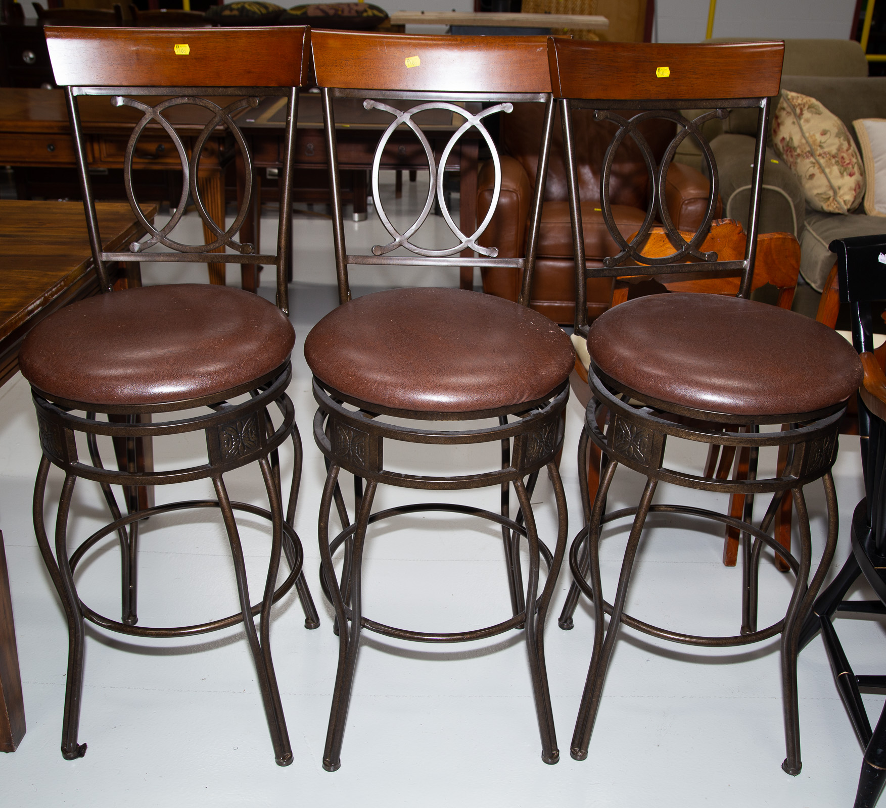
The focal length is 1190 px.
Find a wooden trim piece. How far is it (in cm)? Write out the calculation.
Position in the image: (180, 63)
Endpoints: (50, 56), (306, 56)
Apparent span = 306 − 50 = 256 px
Actual span ≈ 40.6 cm
Depth = focal length × actual span / apparent span = 1190 × 40.6 / 256 = 188.7 cm
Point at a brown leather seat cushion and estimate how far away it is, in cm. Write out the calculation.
Position in the image: (723, 354)
Endpoints: (588, 338), (861, 372)
Apparent span = √((861 − 588)² + (372 − 338)²) = 275 px
Actual span ≈ 39.3 cm
Depth = focal length × actual span / apparent span = 1190 × 39.3 / 275 = 170.1 cm
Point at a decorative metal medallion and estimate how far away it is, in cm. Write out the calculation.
Position in the image: (189, 171)
Endpoints: (182, 97), (196, 251)
Apparent span = √((196 − 182)² + (251 − 97)²) = 155 px
Actual span ≈ 25.7 cm
Depth = focal length × actual span / apparent span = 1190 × 25.7 / 155 = 197.3 cm
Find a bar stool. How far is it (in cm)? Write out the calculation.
Position in the image: (168, 341)
Endpoints: (78, 755), (179, 33)
Apparent span = √((179 − 78)² + (755 − 33)²) = 729 px
Actual span ≈ 109.9 cm
Depth = focal length × actual span / apparent span = 1190 × 109.9 / 729 = 179.4 cm
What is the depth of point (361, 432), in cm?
163.9
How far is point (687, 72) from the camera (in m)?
1.913
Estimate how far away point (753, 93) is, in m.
1.939
